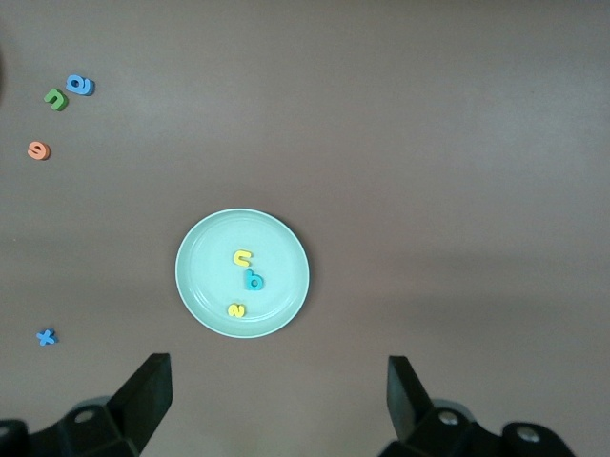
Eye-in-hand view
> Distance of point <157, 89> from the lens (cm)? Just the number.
52.6
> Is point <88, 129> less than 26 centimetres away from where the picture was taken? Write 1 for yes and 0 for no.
0
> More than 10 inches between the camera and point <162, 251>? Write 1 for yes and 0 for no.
1
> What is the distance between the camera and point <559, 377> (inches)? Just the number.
23.0
